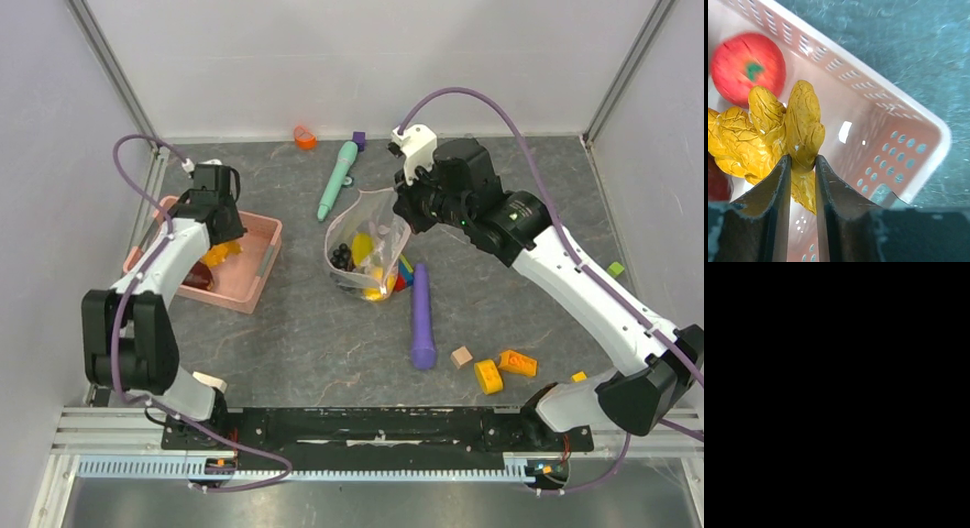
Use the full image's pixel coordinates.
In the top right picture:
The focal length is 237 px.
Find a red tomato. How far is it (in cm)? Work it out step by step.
Location: (747, 61)
Edges: (713, 80), (783, 57)
Size in pixels = √((783 − 713)² + (80 − 57)²) = 74 px
Real size ≈ 5.9 cm
Depth = focal length × real size / size in pixels = 237 × 5.9 / 74 = 18.9 cm
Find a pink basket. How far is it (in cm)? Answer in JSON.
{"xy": [921, 128], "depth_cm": 19.2}
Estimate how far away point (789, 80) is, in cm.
23.7
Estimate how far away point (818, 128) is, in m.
0.139
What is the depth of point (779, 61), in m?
0.191
